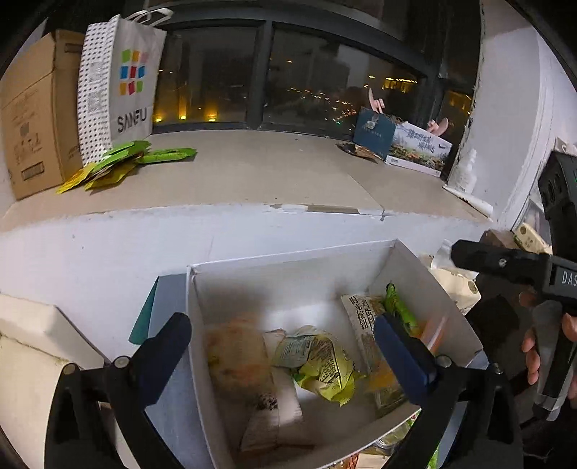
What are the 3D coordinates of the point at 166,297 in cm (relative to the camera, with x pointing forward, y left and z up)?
(30.6, 18.3, -7.4)

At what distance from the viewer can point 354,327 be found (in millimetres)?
284

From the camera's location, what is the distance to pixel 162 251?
0.996ft

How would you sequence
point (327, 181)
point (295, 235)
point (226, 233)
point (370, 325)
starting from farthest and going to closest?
point (327, 181) > point (295, 235) > point (226, 233) > point (370, 325)

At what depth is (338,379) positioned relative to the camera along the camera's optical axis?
0.187 metres

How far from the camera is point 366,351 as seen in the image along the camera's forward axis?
247 mm

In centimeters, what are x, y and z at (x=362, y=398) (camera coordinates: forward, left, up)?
(21.6, -9.7, -18.3)

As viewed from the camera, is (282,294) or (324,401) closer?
(324,401)

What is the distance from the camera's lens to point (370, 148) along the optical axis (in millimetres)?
664

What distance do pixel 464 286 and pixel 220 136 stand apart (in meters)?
0.705

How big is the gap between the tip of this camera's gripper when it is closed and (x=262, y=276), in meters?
0.121

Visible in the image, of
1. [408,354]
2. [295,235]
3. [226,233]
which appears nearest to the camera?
[408,354]

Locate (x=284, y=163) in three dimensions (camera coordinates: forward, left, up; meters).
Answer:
(0.441, 0.000, 0.180)

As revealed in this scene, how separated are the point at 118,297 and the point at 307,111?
81.1 cm

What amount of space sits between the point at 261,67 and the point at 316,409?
85.6cm

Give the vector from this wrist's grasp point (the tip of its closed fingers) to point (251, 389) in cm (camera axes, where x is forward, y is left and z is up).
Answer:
(5.7, 3.2, -10.3)

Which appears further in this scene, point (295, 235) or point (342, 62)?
point (342, 62)

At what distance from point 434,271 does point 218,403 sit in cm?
37.4

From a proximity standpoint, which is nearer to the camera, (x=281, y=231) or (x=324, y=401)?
(x=324, y=401)

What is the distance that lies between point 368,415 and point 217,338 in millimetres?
203

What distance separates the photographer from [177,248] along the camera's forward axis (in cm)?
30.7

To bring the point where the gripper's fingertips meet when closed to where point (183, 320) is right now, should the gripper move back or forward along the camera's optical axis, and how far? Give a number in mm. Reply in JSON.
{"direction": "back", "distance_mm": 34}

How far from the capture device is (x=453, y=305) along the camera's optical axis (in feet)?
0.683

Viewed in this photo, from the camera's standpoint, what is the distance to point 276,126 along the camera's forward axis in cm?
70.8

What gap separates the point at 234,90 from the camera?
23.60 inches

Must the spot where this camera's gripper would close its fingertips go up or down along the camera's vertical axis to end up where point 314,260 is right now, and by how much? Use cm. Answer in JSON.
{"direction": "up", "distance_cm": 2.2}

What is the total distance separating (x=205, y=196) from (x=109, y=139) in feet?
1.172
